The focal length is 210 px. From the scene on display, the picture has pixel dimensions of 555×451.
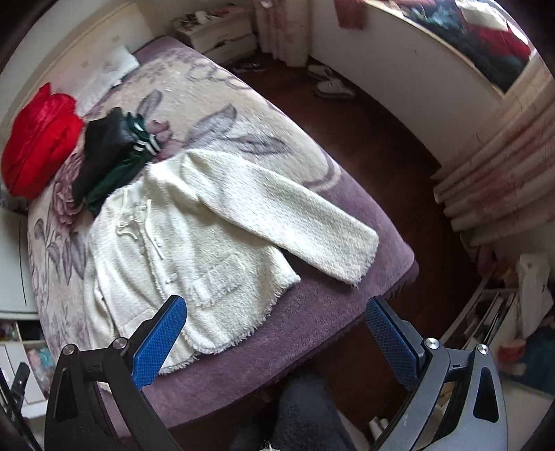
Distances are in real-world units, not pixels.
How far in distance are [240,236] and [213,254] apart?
0.057 metres

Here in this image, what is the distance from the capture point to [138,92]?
1.723 feet

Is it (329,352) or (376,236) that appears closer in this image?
(376,236)

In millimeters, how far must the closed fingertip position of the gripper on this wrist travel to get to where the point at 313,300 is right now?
212

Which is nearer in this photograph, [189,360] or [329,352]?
[189,360]

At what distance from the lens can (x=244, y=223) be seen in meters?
0.352

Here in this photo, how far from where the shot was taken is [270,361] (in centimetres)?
30.8

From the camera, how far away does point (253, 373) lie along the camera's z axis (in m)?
0.307

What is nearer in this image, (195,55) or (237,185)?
(237,185)

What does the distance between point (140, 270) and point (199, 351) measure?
0.197m

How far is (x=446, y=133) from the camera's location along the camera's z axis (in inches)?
28.47

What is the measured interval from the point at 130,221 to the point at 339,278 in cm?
42.4

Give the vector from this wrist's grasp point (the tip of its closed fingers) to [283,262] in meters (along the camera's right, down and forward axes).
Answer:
(0.015, 0.011, 0.210)

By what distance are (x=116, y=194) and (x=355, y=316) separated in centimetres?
57.0

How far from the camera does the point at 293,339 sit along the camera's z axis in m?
0.310

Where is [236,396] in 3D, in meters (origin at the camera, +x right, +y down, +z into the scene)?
(-0.068, 0.299, 0.305)

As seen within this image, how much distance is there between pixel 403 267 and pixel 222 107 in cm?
51.8

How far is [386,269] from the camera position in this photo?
314mm

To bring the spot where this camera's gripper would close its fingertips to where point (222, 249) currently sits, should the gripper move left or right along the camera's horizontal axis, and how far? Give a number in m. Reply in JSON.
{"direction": "left", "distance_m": 0.088}

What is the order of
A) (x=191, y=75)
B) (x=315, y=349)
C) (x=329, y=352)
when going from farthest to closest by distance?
(x=329, y=352) > (x=191, y=75) > (x=315, y=349)

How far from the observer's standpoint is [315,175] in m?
0.370

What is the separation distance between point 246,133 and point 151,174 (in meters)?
0.221

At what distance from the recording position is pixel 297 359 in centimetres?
30.4

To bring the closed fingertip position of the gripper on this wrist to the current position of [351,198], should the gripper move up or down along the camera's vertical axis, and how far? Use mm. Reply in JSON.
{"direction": "up", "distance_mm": 96}

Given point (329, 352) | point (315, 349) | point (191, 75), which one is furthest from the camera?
point (329, 352)

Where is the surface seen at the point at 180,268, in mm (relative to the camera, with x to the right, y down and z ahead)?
(-168, 65, 359)

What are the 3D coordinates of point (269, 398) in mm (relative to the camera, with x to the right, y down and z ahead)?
(-16, 639, 649)
